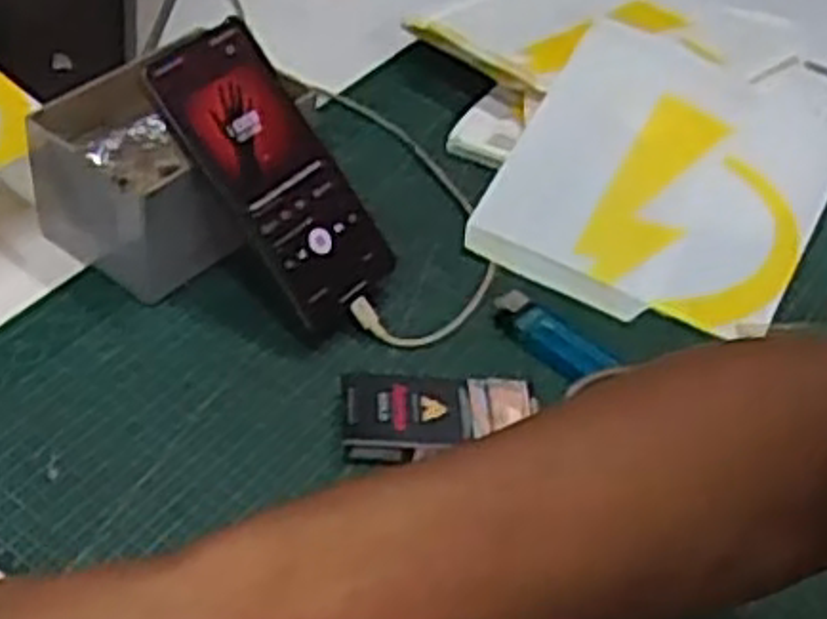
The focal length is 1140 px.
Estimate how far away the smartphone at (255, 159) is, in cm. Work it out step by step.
Opposite edges: (168, 46), (343, 324)
Physical size across the view ≈ 17.6 cm
Size in pixels = √((343 - 168)² + (324 - 46)²) = 328 px
Depth = focal length × physical size / size in pixels = 1140 × 17.6 / 328 = 61.2 cm
